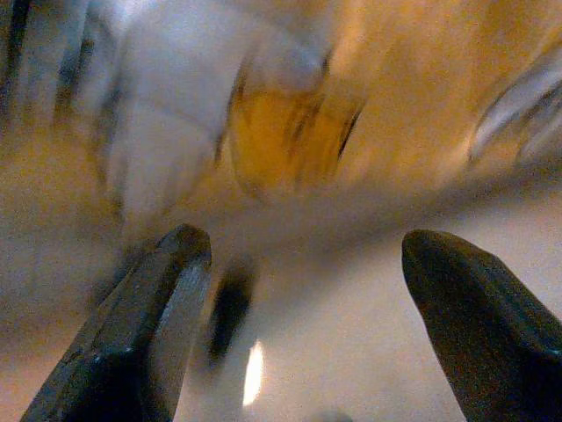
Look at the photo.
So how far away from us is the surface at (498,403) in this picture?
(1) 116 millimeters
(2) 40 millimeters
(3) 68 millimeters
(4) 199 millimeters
3
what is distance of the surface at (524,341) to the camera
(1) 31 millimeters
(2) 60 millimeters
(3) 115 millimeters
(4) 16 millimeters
2
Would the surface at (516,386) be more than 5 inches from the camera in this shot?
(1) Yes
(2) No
2
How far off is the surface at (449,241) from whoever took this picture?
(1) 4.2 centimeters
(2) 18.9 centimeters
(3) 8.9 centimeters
3
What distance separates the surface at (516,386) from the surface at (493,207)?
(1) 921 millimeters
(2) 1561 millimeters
1
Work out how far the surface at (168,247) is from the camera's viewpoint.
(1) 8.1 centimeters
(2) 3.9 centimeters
1
